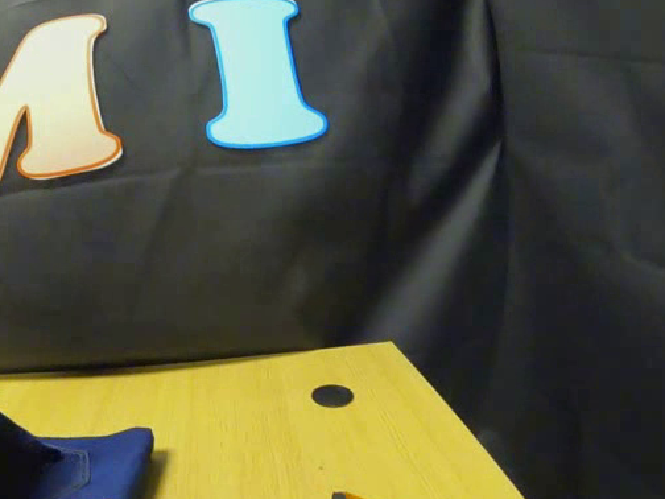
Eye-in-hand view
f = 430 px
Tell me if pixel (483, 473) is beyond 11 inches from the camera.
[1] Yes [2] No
1
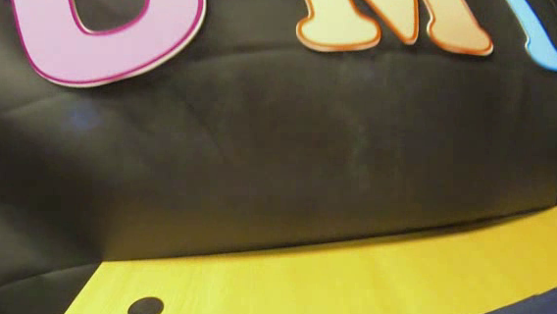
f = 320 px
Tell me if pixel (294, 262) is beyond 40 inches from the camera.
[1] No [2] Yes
1
